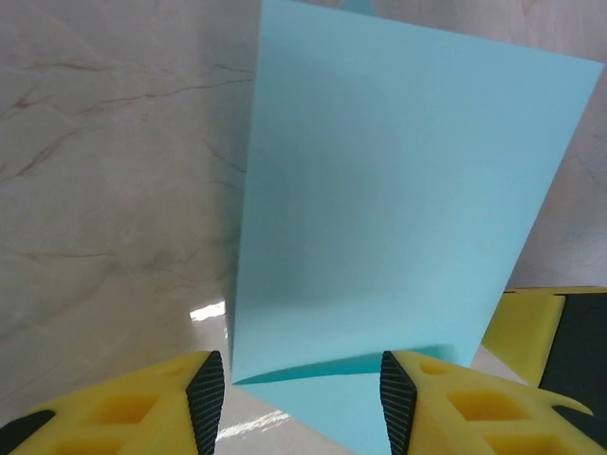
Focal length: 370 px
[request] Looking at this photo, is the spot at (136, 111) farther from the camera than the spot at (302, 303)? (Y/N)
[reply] N
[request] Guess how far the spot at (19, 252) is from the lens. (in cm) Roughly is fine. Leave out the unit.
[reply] 7
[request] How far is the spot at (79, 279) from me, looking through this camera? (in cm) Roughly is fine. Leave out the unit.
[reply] 8
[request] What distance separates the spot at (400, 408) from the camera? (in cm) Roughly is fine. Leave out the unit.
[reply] 8
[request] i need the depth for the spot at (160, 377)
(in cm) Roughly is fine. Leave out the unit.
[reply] 7
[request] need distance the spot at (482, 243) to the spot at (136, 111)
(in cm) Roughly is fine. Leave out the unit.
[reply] 11
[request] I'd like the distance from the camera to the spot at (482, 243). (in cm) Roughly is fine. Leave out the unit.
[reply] 12
